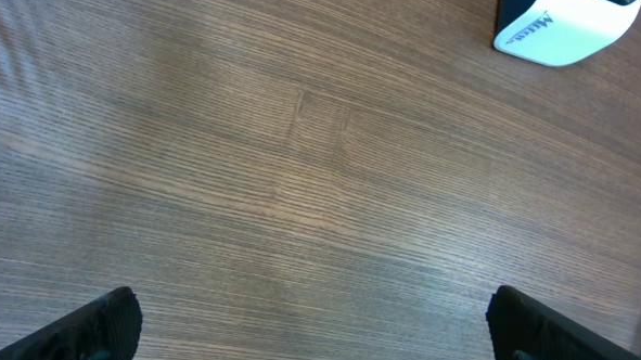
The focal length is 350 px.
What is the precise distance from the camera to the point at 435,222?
28.2 cm

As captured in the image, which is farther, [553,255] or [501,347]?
[553,255]

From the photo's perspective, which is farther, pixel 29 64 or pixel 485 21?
pixel 485 21

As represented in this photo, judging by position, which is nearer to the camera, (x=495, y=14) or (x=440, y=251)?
(x=440, y=251)

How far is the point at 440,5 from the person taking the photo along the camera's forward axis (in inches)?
11.56

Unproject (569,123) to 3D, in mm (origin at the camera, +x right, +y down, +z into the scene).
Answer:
(233, -53, 329)

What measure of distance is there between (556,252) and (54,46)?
417 mm

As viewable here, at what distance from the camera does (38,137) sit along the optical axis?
0.206 meters

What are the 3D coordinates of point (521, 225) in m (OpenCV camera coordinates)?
(0.175, 0.039, 0.306)

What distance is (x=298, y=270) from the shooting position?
24.8cm

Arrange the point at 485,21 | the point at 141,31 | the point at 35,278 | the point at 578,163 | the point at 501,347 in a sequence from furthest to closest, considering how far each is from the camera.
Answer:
the point at 578,163 > the point at 485,21 > the point at 141,31 > the point at 35,278 > the point at 501,347

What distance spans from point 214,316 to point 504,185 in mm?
255

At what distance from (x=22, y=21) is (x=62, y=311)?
17.6cm

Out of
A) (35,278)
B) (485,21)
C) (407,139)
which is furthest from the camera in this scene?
(485,21)

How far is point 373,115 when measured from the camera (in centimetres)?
27.0

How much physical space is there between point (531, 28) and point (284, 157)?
0.710 feet

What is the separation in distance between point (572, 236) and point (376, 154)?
0.685 feet

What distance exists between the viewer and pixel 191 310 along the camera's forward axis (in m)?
0.226

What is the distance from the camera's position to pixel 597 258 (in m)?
0.331

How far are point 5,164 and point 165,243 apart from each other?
100 mm

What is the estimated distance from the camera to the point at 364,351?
0.259 metres

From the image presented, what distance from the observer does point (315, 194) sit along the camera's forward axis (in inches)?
10.00

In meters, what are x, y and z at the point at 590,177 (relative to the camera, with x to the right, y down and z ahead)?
(0.256, -0.003, 0.333)
